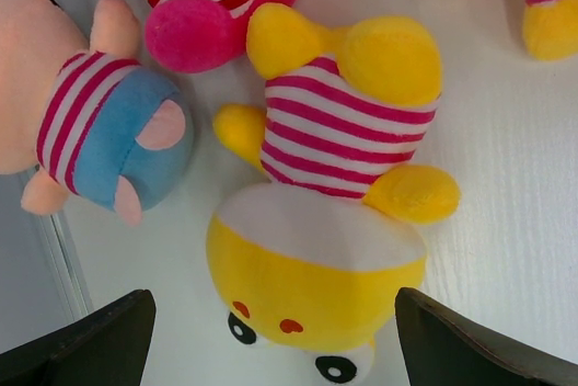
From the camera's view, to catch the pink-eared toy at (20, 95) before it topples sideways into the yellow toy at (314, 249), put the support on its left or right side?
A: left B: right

B

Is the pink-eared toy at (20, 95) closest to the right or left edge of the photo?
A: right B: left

B

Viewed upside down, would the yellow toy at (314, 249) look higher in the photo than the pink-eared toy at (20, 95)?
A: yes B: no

A

